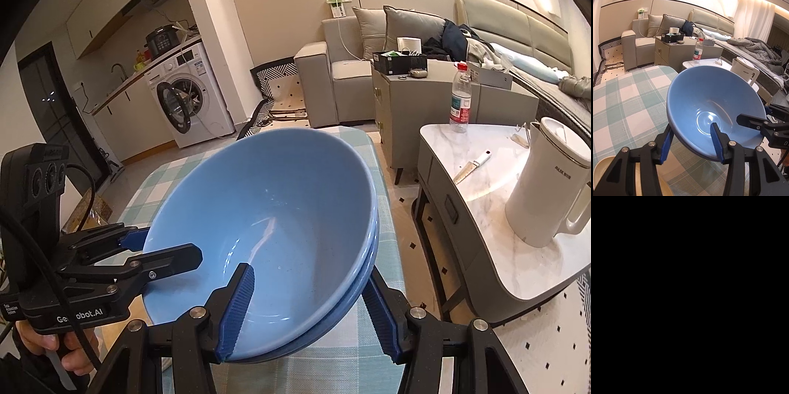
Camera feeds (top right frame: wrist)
[request] Judging by depth only, is the blue bowls located at [708, 106] nearer to the viewer than the checked tablecloth located at [620, 106]? True or false?
[reply] true
[request] depth from camera for the spot at [708, 58]
Use centimetres.
[reply] 100.6
[request] depth of the spot at [763, 120]
Use centimetres.
[reply] 10.4
[request] What's the camera depth reading for the spot at [616, 95], in centimetres?
[reply] 28.9
[request] What's the range from the camera to the spot at [749, 140], in centimetres?
[reply] 12.0
[request] What's the distance to the spot at [771, 128] from the camera position, in centimetres?
[reply] 8.6
